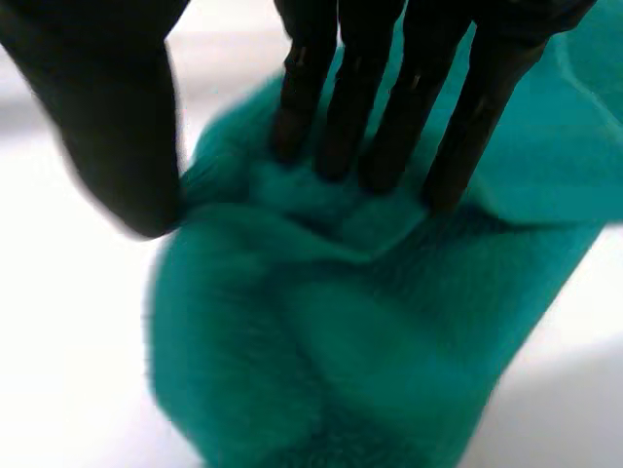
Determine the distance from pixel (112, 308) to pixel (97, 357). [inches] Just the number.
1

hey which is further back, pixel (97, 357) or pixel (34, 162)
pixel (34, 162)

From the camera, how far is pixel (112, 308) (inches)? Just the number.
7

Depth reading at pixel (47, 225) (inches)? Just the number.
8

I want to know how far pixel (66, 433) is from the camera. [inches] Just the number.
7

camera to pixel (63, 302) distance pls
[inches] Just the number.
8

